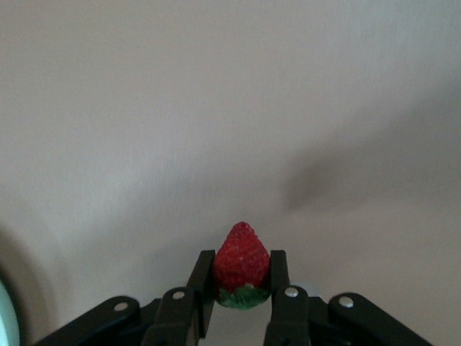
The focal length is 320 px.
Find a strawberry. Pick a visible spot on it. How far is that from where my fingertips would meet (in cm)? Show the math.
Where the fingertips would meet: pixel (242, 266), depth ≈ 16.4 cm
Strawberry: pixel (242, 260), depth ≈ 14.6 cm
Ahead = object depth − fingertip depth = 14.6 − 16.4 = -1.8 cm
Right of the fingertips ≈ 0.1 cm
Down from the fingertips ≈ -0.9 cm
Distance = √(ahead² + right² + down²) = √((-1.8)² + 0.1² + (-0.9)²) = 2.0 cm
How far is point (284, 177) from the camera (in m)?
0.22
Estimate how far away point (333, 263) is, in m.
0.22
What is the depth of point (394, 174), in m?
0.21
